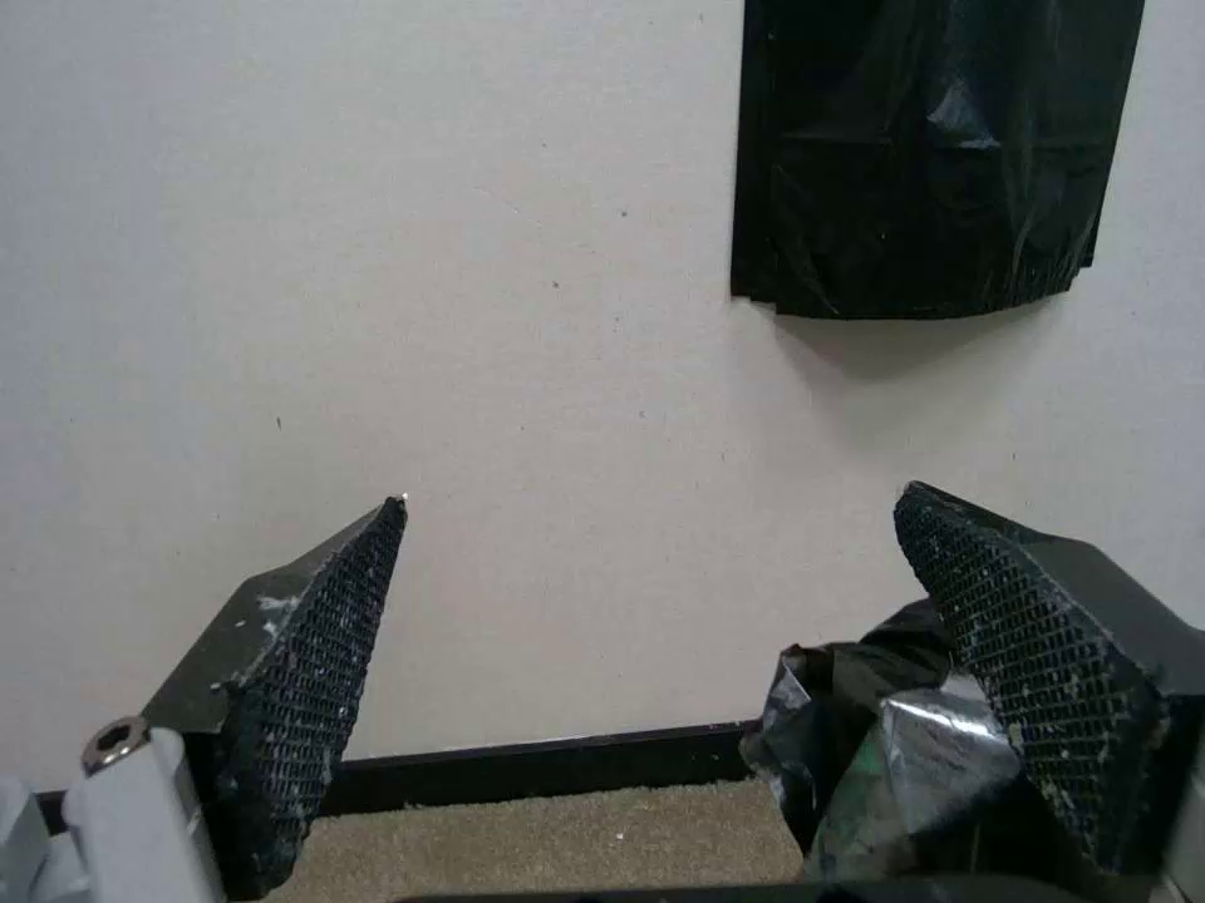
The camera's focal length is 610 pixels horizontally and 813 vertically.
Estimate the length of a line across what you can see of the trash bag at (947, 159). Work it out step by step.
Actual span ≈ 30.1 cm
Edges: (738, 159), (1111, 159)
Span in the image = 1111 - 738 = 373 px
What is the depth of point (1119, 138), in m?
0.498
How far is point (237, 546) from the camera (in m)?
0.588
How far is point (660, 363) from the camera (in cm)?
54.9
